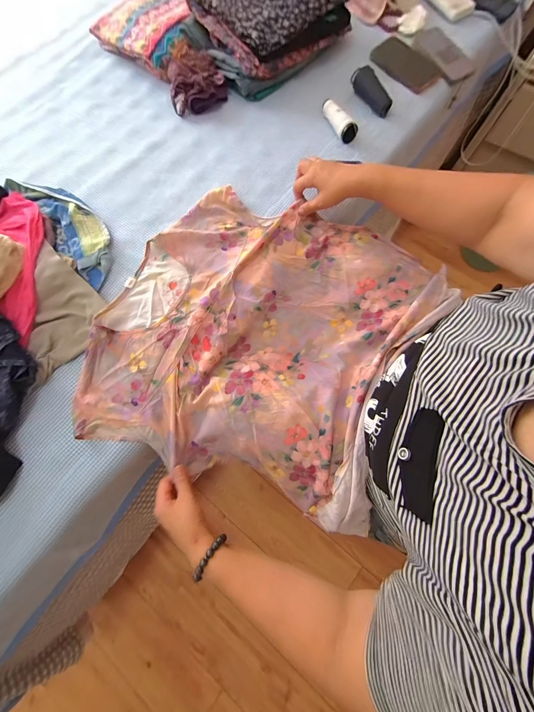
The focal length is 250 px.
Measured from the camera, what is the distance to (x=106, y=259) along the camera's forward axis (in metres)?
0.474

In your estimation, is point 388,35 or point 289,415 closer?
point 289,415

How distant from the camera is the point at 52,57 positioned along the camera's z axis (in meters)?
0.634

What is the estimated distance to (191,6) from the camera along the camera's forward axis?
55.2 centimetres

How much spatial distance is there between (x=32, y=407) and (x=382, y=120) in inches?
35.86

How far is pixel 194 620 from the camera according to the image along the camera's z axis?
756mm

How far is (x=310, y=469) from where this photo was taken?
0.410 meters

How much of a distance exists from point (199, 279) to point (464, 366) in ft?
1.385

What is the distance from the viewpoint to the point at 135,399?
41.7 centimetres

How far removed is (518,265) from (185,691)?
127.6 centimetres

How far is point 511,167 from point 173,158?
1124 millimetres

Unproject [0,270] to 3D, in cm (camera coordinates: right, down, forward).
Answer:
(-41.8, -13.3, 39.8)

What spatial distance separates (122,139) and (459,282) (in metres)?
1.186

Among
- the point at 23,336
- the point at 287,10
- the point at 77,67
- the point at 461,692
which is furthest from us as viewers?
the point at 77,67

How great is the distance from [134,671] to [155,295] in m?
1.071

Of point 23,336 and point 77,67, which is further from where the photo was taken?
point 77,67

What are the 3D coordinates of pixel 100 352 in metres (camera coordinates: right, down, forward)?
(-0.285, -0.006, 0.435)

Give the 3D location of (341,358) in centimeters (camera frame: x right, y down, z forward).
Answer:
(14.0, 0.6, 48.1)

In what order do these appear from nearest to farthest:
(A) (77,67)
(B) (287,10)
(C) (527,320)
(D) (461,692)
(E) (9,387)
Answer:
(D) (461,692), (C) (527,320), (E) (9,387), (B) (287,10), (A) (77,67)

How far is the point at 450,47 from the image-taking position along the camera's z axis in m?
0.614

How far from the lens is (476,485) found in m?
0.195

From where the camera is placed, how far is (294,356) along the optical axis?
491 mm

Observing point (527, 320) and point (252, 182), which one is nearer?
point (527, 320)
